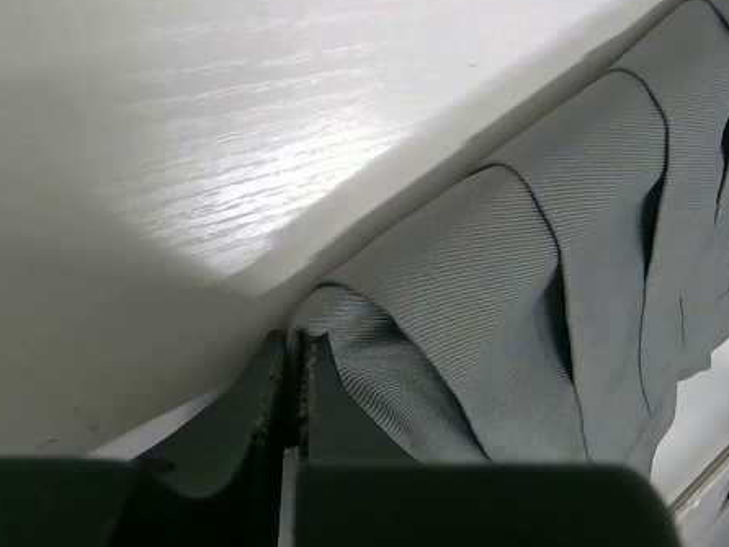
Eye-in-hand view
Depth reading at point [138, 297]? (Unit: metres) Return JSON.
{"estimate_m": 0.120}
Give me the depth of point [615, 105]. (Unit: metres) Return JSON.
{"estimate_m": 0.186}
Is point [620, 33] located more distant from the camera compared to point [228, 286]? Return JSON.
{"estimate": true}
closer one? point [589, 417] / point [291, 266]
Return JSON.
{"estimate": "point [291, 266]"}
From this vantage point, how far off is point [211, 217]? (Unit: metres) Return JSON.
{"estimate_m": 0.124}
